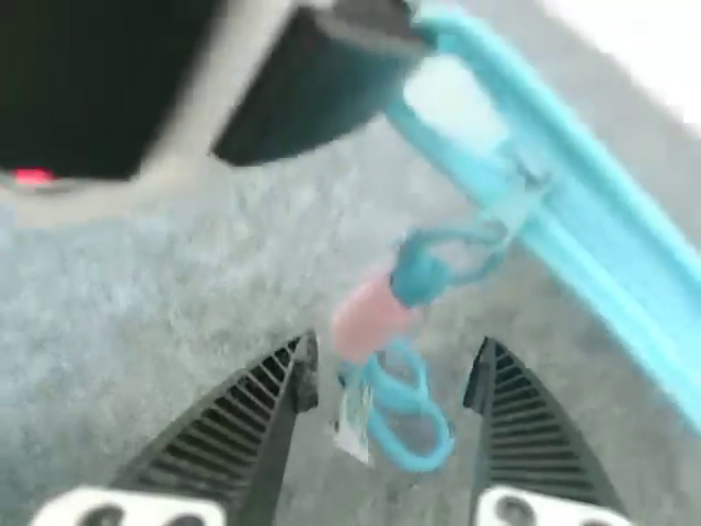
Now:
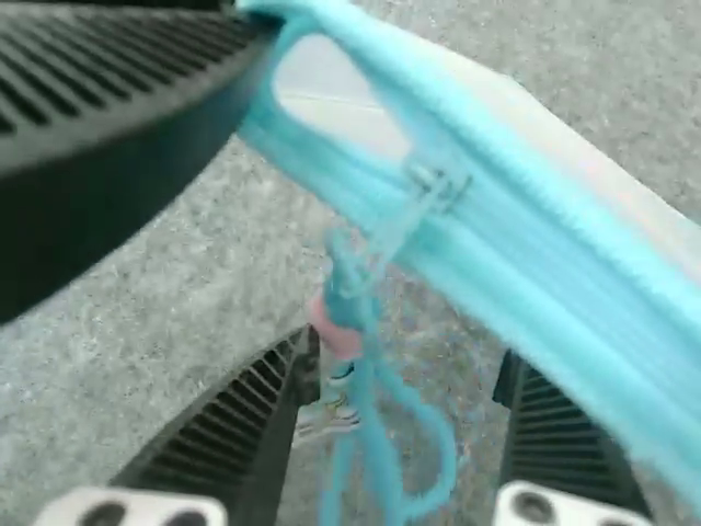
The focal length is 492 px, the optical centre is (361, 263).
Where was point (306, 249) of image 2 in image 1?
[336, 251]
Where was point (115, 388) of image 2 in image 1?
[147, 340]
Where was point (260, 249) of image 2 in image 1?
[295, 243]
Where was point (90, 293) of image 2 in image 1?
[134, 249]
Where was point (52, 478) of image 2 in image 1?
[73, 411]
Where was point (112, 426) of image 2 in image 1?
[139, 373]
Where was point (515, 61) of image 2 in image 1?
hidden
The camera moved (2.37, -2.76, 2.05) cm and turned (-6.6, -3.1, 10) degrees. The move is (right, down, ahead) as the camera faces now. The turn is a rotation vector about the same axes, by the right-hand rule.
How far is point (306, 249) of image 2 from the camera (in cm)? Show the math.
Same point in image 1: (336, 251)
Lens distortion: small
Corrected for the turn = (336, 251) rotated by (6.6, 3.1, -10) degrees = (356, 196)
Shift in y = 196 − 249 = -53 px
Pixels from centre = 196 − 263 = -67 px
Depth = (focal length × move down − pixels from centre × move ahead) / shift = (492 × (-2.76) − (-67) × 2.05) / (-53) = (-1357.92 − (-137.35)) / (-53) = -1220.57 / (-53) = 23.0 cm
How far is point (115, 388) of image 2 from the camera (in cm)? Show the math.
Same point in image 1: (147, 340)
Lens distortion: small
Corrected for the turn = (147, 340) rotated by (6.6, 3.1, -10) degrees = (192, 314)
Shift in x = 192 − 115 = 77 px
Pixels from centre = 192 − 361 = -169 px
Depth = (focal length × move right − pixels from centre × move ahead) / shift = (492 × 2.37 − (-169) × 2.05) / 77 = (1166.04 − (-346.45)) / 77 = 1512.49 / 77 = 19.6 cm
